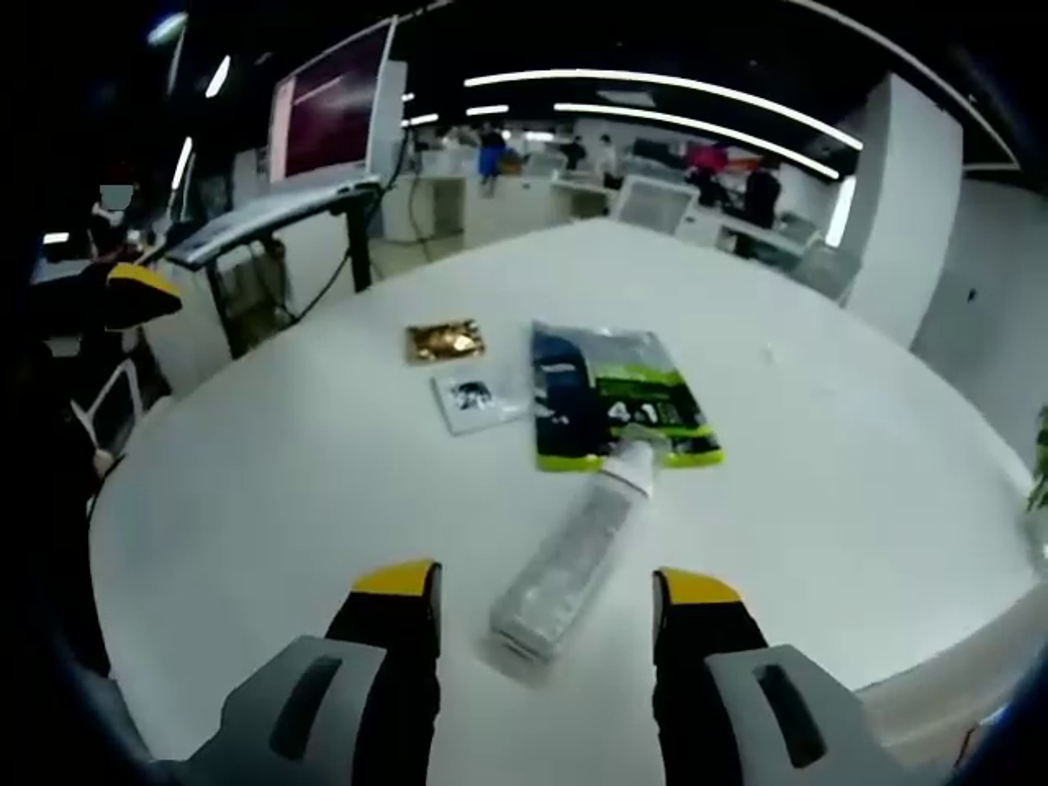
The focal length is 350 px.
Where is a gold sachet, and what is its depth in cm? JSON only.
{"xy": [444, 341], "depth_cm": 27.0}
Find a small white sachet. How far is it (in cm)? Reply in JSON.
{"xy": [475, 398], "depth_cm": 22.0}
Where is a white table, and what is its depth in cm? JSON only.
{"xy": [280, 524], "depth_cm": 13.3}
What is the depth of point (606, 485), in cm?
14.6
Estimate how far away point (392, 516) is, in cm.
15.1
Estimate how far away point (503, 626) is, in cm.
10.1
